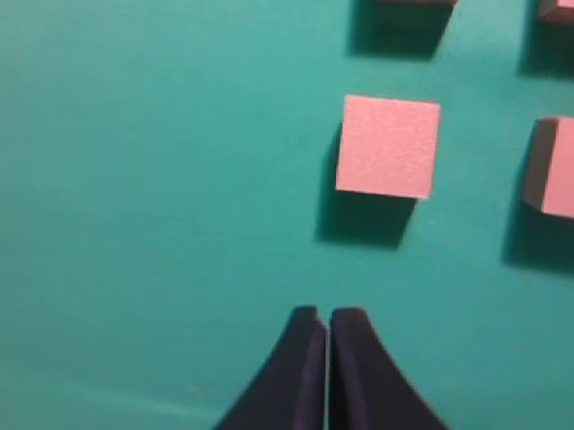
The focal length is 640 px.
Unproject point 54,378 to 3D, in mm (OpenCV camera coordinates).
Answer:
(-90, 63, 263)

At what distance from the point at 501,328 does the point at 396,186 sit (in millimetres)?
72

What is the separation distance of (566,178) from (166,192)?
141 mm

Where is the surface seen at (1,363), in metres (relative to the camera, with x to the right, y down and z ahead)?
(-0.110, 0.057, 0.265)

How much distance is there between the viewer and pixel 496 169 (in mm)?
224

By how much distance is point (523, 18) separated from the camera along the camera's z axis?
21.4 centimetres

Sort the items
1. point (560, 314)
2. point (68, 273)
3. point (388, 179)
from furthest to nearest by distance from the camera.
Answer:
point (68, 273) > point (560, 314) > point (388, 179)

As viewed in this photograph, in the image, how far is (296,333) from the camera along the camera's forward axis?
104 mm

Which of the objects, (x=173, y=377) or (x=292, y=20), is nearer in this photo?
(x=292, y=20)

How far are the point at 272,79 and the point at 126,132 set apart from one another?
0.192 ft

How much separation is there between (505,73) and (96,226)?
161 millimetres

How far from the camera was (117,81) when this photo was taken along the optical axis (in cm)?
24.0

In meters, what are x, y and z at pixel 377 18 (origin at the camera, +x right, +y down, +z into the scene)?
(0.032, -0.070, 0.222)

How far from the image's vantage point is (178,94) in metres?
0.238

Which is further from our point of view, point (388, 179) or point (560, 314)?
point (560, 314)

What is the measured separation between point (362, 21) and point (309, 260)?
0.089 metres

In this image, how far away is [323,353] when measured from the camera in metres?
0.102

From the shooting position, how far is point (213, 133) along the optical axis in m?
0.238

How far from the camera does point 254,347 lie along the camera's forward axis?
24.8 centimetres

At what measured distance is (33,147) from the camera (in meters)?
0.249

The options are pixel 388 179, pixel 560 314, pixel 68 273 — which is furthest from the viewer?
pixel 68 273
